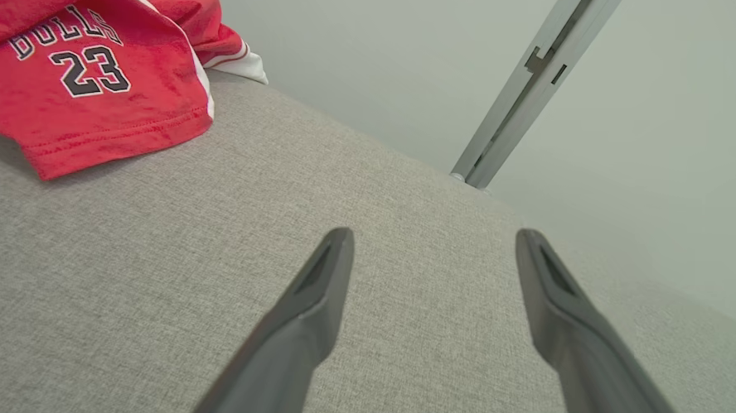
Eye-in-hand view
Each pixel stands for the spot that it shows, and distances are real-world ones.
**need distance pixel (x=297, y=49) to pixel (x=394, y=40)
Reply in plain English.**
roughly 15.8 cm

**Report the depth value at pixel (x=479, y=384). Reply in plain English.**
Somewhere near 23.1 cm.

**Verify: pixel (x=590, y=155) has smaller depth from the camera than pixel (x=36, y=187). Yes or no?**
no

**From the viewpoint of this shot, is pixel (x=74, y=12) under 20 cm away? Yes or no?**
no

